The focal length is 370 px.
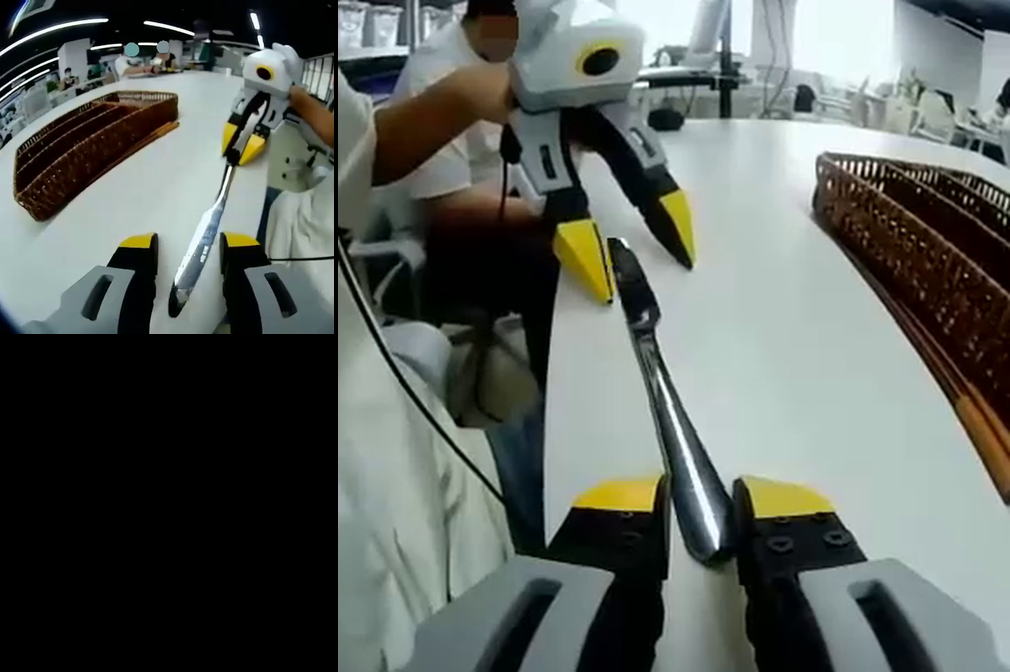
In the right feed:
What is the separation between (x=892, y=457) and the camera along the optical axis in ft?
0.407

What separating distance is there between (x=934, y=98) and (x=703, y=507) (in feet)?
12.406

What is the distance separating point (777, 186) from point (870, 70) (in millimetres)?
4532

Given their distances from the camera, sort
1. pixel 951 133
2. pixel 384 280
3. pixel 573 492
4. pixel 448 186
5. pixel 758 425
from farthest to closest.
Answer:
pixel 951 133, pixel 384 280, pixel 448 186, pixel 758 425, pixel 573 492

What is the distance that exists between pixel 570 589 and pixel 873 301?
215 millimetres

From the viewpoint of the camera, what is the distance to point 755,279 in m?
0.222

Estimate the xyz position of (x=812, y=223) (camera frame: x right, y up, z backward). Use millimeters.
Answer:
(117, 95, -286)

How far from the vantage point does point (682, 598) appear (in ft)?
0.304

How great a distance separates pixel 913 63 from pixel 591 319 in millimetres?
5227

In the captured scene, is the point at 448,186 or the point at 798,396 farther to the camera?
the point at 448,186

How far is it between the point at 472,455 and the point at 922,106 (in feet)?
12.829

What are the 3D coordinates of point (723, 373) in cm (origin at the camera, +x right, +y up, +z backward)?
(2.2, -1.7, -16.4)

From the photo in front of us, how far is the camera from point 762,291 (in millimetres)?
212

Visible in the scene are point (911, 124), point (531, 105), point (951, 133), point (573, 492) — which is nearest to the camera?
point (573, 492)

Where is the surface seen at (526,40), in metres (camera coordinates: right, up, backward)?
(-0.092, 0.174, -0.154)

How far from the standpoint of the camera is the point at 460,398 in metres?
1.018

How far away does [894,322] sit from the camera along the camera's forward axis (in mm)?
187

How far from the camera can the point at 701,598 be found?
0.303 ft

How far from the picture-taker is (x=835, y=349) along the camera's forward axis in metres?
0.172

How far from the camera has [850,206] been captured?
0.239 metres

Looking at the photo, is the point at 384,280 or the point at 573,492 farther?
the point at 384,280

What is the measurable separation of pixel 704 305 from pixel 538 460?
229 millimetres

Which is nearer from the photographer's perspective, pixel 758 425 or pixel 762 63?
pixel 758 425
